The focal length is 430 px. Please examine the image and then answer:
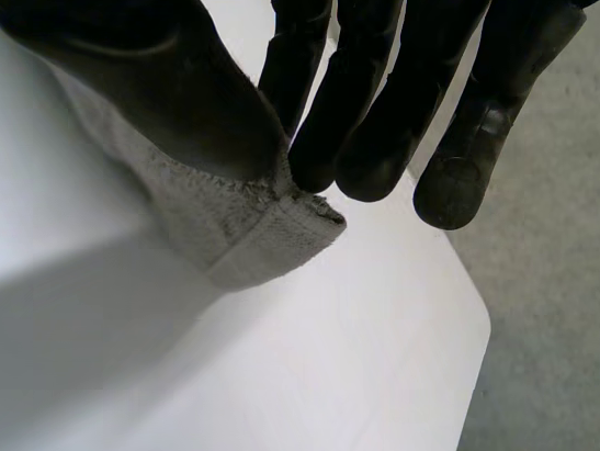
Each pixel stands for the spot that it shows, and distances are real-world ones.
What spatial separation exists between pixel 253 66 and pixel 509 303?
0.570 m

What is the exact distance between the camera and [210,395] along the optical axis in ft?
0.954

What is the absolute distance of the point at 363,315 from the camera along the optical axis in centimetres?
46.0

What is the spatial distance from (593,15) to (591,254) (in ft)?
1.112

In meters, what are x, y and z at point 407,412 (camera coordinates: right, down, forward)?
(0.114, 0.198, 0.453)

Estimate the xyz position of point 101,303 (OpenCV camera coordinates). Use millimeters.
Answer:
(-121, 48, 266)

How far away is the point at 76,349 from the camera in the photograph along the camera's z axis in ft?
0.803

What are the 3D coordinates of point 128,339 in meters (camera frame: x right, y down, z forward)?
(-0.106, 0.070, 0.268)

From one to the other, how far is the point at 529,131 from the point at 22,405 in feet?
2.252

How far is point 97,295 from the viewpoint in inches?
10.45

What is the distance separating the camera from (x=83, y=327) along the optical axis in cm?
25.2

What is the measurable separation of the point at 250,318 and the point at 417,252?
0.361 meters

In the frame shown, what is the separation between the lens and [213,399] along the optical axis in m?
0.291

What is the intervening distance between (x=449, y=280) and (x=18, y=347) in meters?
0.597

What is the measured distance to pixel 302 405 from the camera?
34.4 centimetres

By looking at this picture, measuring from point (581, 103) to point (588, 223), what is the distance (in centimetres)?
17.8

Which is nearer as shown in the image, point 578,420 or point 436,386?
point 436,386

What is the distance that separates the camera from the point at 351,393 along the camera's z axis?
395mm

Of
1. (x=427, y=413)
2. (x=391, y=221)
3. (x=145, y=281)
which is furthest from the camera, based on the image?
(x=391, y=221)

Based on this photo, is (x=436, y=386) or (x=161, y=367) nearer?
(x=161, y=367)

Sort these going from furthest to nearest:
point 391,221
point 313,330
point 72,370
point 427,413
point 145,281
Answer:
point 391,221, point 427,413, point 313,330, point 145,281, point 72,370

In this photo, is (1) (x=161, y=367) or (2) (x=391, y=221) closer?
(1) (x=161, y=367)

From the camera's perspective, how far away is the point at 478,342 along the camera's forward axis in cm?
67.1
